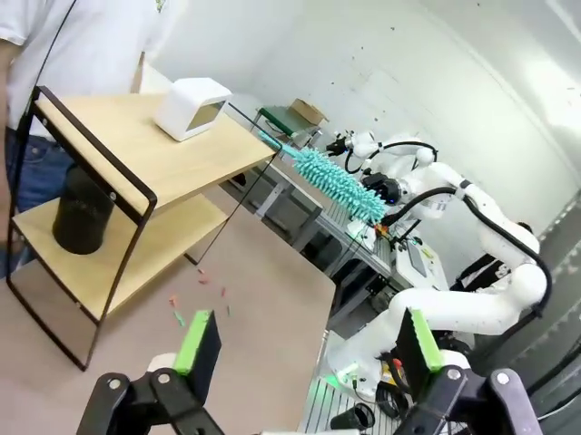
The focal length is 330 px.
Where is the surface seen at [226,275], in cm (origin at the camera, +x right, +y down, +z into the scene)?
(-16.4, 13.3, 81.5)

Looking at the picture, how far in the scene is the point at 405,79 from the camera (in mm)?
3032

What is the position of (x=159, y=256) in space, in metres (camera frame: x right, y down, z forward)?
(-0.210, 0.053, 0.493)

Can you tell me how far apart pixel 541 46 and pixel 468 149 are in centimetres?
148.6

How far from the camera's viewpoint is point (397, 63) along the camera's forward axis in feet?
9.852

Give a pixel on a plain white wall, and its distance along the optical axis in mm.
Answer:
(381, 63), 3043 mm

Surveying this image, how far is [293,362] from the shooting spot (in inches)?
28.67

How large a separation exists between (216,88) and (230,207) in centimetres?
64.9

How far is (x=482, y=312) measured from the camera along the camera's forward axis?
759 millimetres

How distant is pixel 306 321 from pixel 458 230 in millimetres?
3153

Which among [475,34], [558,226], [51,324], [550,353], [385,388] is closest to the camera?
[51,324]

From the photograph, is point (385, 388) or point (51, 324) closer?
point (51, 324)

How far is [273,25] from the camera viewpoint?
293.4cm

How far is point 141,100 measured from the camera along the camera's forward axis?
0.423 m

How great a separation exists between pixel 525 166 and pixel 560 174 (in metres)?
0.526

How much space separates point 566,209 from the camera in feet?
9.568

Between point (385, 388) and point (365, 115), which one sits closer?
point (385, 388)

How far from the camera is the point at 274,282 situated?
3.017ft
